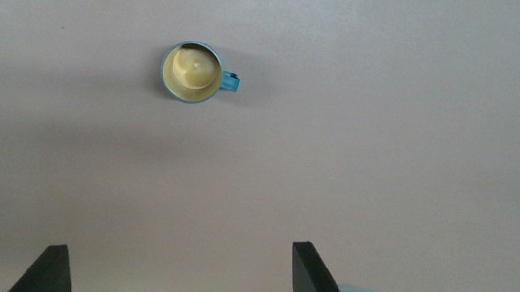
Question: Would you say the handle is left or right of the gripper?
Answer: right

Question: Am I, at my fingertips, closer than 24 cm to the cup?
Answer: No.

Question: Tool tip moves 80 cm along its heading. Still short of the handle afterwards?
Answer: No.

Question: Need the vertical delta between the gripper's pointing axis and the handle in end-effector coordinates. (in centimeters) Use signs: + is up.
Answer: +5.6

